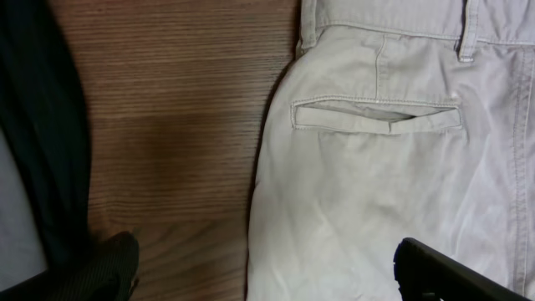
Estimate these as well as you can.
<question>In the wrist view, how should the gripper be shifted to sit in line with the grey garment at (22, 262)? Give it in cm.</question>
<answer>left: 16.8cm, down: 7.7cm</answer>
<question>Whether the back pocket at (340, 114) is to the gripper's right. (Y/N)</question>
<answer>Y</answer>
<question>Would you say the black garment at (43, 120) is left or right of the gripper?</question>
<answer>left</answer>
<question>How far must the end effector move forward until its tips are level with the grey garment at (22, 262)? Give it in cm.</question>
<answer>around 6.1cm</answer>
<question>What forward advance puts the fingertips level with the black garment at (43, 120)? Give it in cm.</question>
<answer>around 10.6cm</answer>
